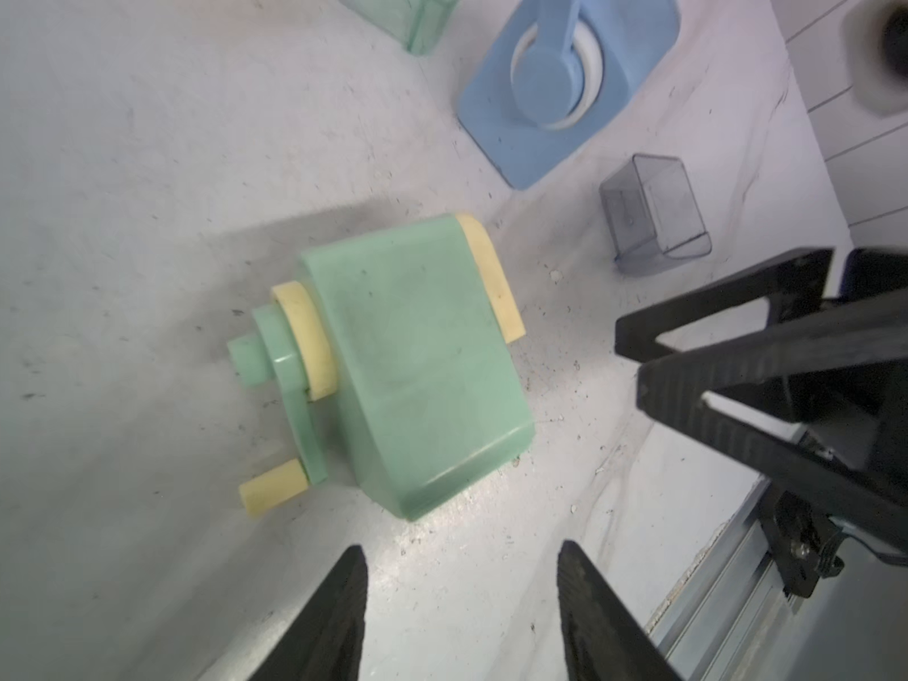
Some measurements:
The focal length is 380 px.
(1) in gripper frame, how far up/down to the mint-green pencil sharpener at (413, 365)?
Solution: 4 cm up.
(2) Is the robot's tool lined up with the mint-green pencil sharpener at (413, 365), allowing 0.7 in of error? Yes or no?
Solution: No
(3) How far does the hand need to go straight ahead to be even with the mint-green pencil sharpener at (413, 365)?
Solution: Roughly 3 cm.
